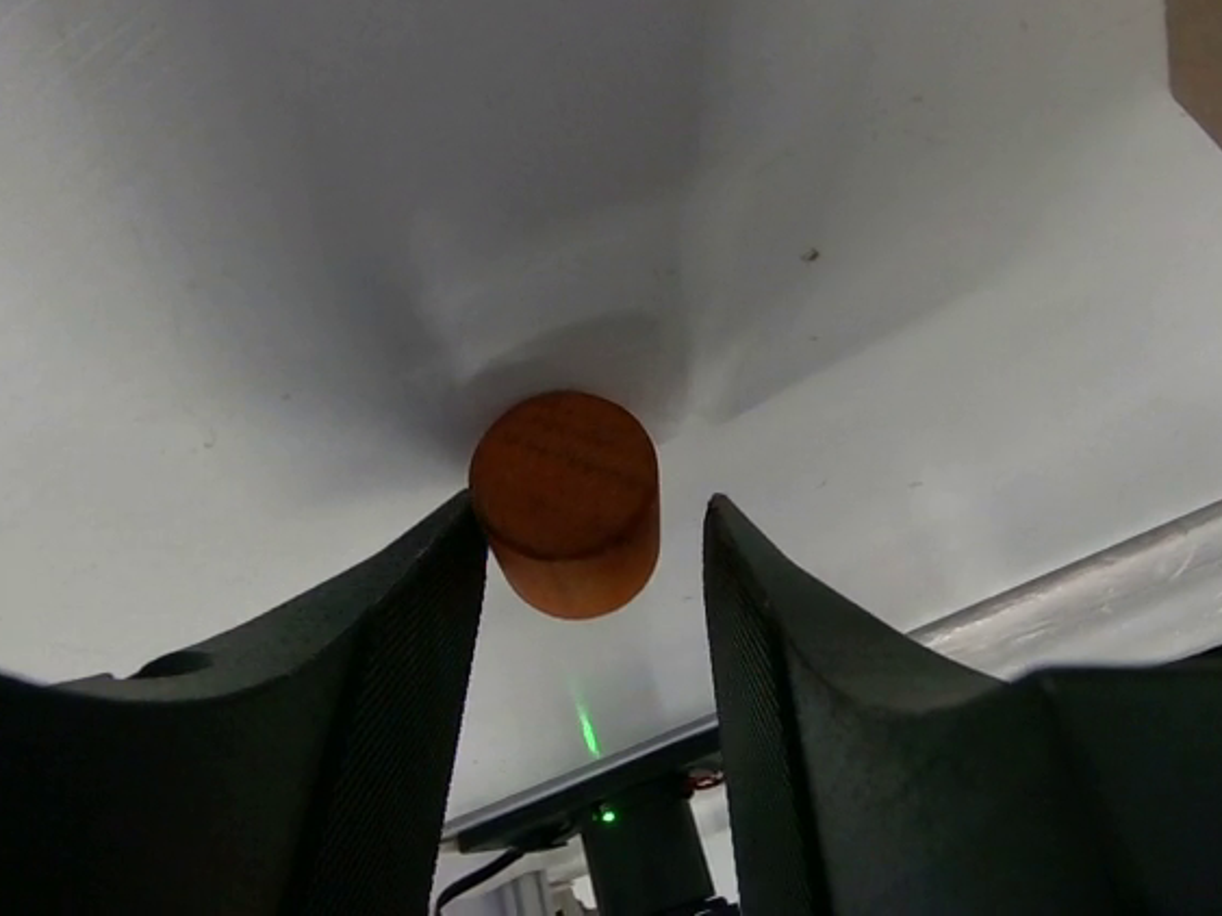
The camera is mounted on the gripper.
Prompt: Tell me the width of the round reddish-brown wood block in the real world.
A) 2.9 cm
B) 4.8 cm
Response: A)

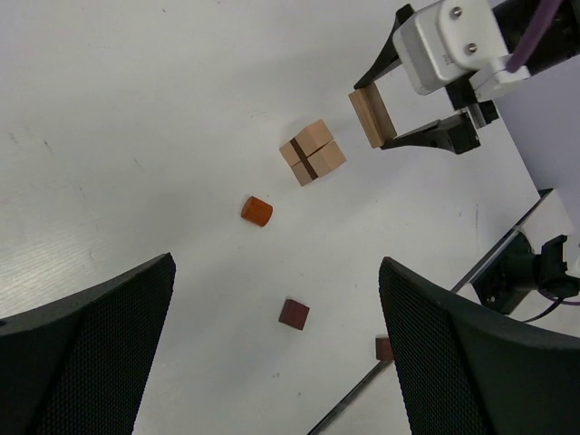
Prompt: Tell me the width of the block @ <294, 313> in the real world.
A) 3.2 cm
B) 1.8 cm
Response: A)

